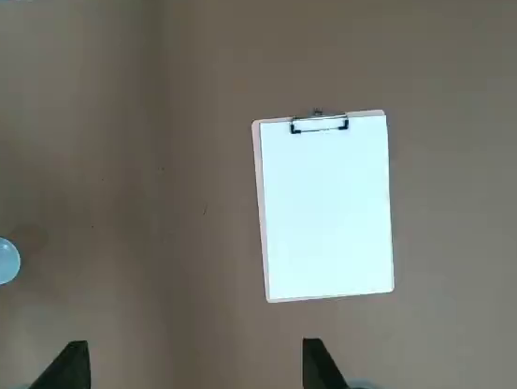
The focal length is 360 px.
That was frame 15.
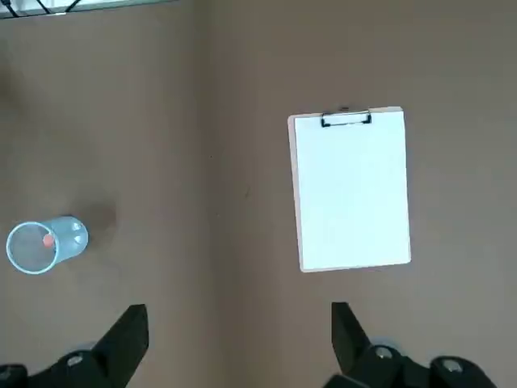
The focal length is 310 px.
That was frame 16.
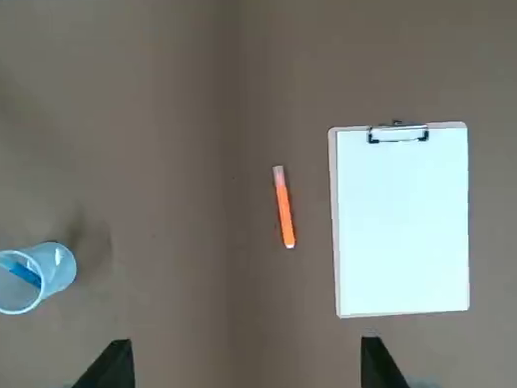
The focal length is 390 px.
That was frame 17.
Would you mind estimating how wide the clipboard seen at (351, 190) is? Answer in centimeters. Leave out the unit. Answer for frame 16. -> 22.5
